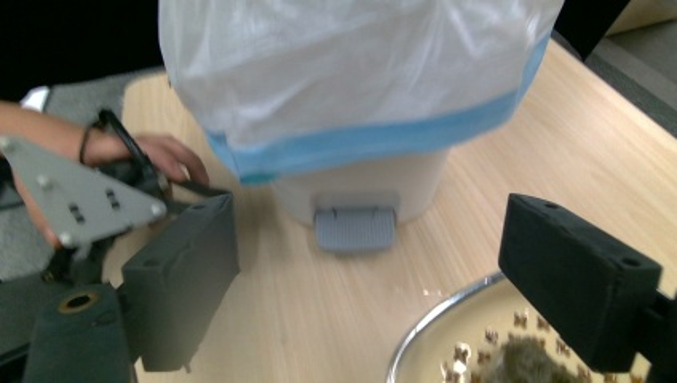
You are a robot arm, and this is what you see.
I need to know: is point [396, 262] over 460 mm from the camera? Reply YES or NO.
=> NO
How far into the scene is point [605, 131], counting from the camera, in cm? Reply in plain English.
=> Point [605, 131] is at a depth of 38.7 cm.
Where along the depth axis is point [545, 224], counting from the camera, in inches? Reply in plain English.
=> The range from the camera to point [545, 224] is 2.9 in.
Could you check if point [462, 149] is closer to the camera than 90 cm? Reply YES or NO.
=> YES
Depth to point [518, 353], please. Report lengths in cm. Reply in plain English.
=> Point [518, 353] sits 16.9 cm from the camera.
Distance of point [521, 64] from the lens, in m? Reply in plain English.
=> From the lens, point [521, 64] is about 0.151 m away.
